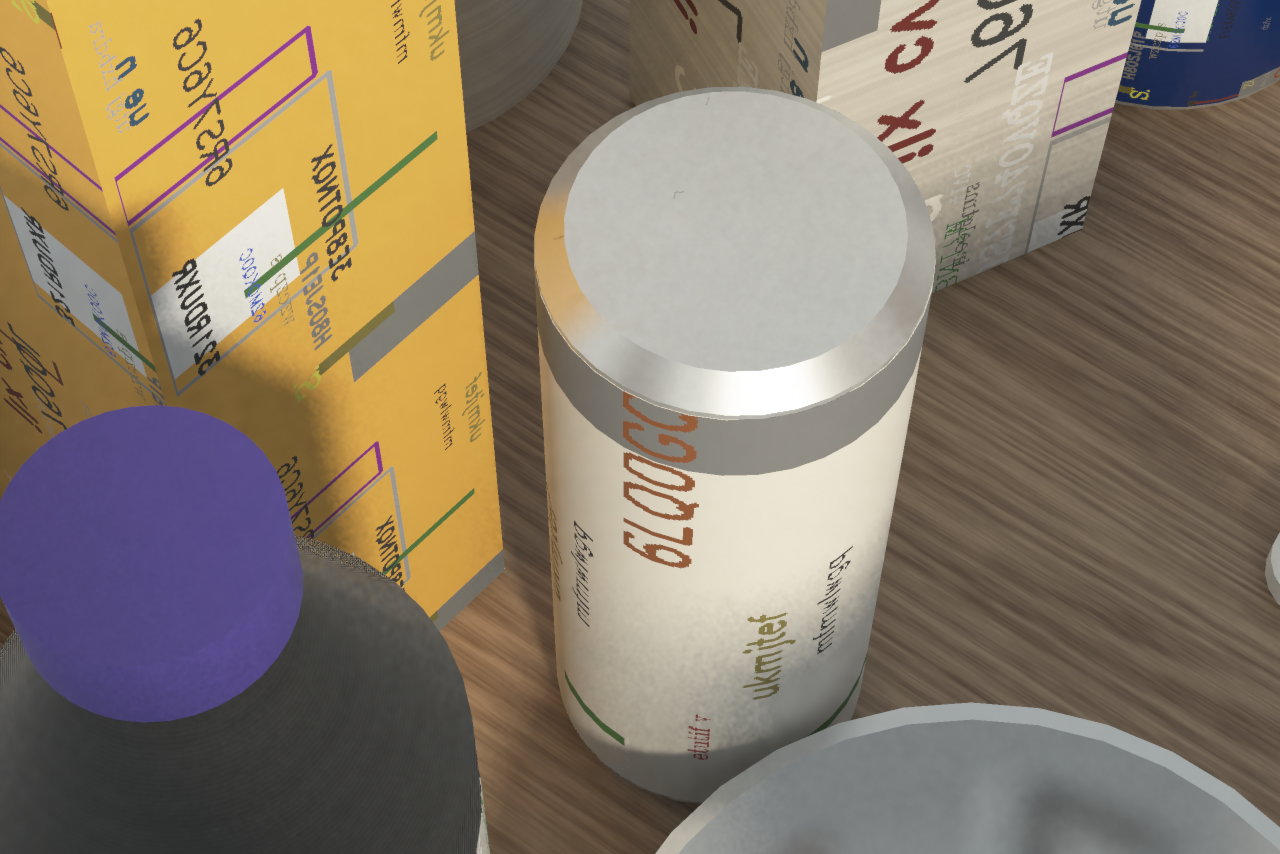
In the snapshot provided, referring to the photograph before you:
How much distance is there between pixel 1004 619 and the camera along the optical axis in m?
0.455

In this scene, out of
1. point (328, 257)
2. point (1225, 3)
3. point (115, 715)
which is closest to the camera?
point (115, 715)

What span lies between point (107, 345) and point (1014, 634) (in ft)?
0.615

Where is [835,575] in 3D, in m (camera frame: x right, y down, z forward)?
(0.028, 0.022, 0.373)

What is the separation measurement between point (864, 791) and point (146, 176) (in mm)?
174

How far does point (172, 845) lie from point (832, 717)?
0.552 ft

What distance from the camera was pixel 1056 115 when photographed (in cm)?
45.8

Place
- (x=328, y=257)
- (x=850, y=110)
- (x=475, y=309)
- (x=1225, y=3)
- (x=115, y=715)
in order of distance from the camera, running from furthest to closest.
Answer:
1. (x=1225, y=3)
2. (x=850, y=110)
3. (x=475, y=309)
4. (x=328, y=257)
5. (x=115, y=715)

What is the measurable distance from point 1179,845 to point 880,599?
0.073 m

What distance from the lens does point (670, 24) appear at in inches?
18.62

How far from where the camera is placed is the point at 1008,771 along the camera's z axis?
0.416m

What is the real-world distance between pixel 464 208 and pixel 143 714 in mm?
122

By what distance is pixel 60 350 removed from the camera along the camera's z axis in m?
0.352

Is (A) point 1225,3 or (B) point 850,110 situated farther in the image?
(A) point 1225,3

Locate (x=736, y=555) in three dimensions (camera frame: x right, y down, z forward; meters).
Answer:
(0.013, 0.018, 0.357)

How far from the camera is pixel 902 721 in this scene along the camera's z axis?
0.411 m

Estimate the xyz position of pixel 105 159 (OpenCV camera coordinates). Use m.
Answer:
(-0.060, -0.030, 0.289)

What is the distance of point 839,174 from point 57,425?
0.409 feet

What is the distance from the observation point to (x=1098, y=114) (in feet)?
1.526

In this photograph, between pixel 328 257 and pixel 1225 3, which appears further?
pixel 1225 3

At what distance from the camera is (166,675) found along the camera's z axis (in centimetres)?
25.3

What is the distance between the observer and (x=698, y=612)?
0.372 metres

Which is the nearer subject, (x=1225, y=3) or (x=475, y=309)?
(x=475, y=309)
